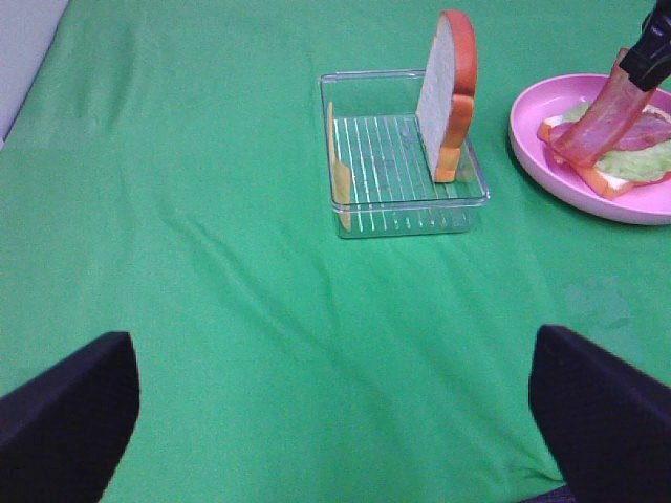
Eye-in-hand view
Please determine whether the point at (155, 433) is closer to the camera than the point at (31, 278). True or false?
True.

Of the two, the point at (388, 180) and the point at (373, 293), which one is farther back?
point at (388, 180)

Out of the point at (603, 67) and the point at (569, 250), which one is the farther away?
point at (603, 67)

